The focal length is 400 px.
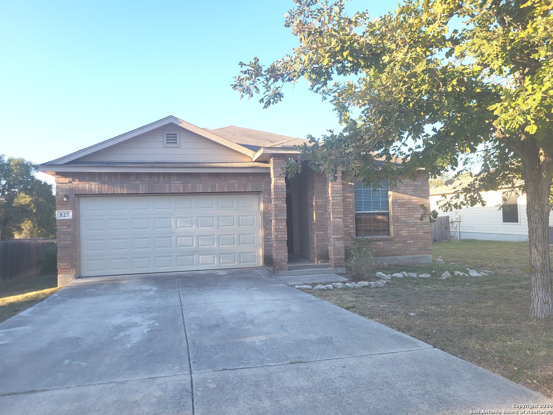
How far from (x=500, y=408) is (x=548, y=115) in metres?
3.32

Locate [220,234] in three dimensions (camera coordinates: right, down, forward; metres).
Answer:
(-1.63, 0.77, 11.62)

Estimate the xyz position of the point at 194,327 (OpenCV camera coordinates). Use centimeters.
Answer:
(-126, 184, 613)

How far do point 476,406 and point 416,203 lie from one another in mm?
10019

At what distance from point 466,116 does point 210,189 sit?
7521 millimetres

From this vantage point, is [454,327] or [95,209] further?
[95,209]

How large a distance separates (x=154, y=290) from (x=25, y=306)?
2.56 m

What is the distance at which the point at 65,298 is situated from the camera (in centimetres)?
854

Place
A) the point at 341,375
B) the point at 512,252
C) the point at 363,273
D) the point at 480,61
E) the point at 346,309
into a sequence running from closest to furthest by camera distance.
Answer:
the point at 341,375 → the point at 480,61 → the point at 346,309 → the point at 363,273 → the point at 512,252

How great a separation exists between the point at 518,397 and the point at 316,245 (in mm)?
8334

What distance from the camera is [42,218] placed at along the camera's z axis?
1842cm

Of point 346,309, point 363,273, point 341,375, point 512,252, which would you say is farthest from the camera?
point 512,252

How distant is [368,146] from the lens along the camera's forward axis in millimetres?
6285

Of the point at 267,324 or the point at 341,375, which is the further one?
the point at 267,324

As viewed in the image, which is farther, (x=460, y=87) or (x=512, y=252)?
(x=512, y=252)

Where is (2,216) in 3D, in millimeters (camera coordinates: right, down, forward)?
(-11718, 386, 17219)

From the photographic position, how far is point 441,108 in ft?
17.3

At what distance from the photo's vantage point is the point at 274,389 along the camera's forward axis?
159 inches

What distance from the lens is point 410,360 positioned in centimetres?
471

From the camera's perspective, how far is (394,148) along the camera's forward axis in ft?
21.2

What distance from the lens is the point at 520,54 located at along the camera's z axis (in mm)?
5430

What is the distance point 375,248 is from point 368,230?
23.5 inches

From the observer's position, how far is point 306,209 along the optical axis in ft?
43.4
